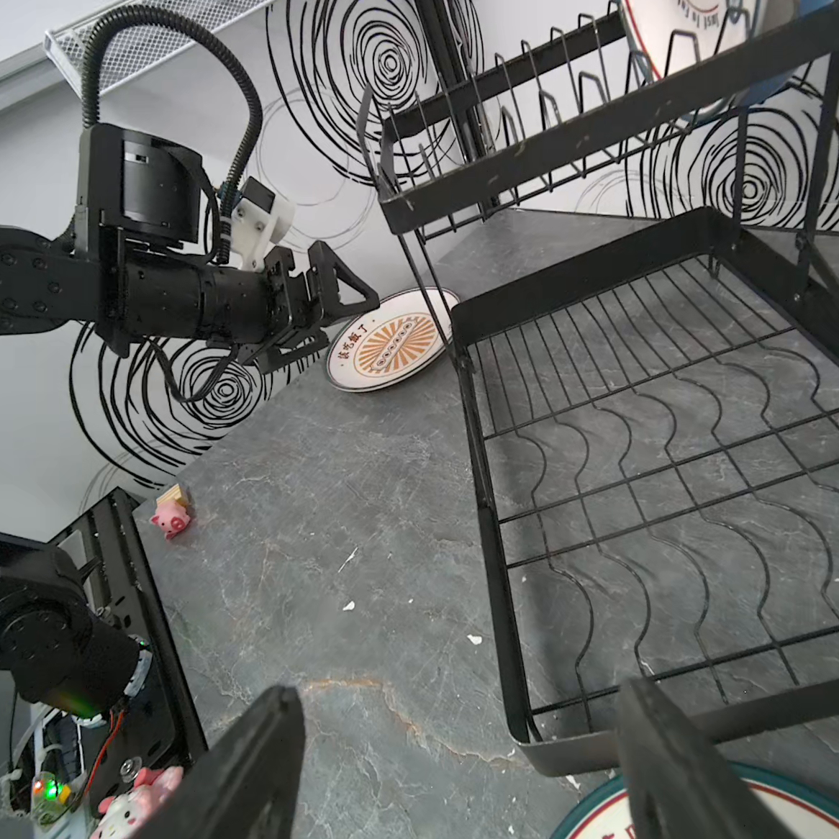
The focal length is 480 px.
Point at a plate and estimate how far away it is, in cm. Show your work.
Position in the image: (389, 343)
Edges: (330, 381), (444, 308)
Span in pixels = √((444 - 330)² + (381 - 308)²) = 135 px
True span ≈ 17.7 cm
Depth = focal length · true span / span in pixels = 480 · 17.7 / 135 = 62.9 cm
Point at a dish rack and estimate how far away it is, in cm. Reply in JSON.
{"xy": [773, 529], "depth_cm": 29.8}
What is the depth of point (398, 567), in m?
0.410
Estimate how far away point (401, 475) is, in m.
0.484
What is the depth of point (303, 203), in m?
0.692
